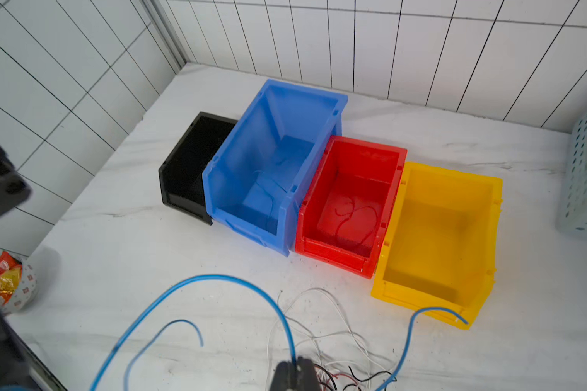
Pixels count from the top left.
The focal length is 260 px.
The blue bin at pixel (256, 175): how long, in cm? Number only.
24.8

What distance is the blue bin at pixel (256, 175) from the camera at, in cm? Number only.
50.7

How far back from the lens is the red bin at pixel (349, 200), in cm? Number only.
45.1

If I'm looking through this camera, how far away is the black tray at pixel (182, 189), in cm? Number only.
52.2

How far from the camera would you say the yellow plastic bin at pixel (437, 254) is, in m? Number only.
0.387

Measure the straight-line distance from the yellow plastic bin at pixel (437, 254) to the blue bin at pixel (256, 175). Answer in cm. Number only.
33.8

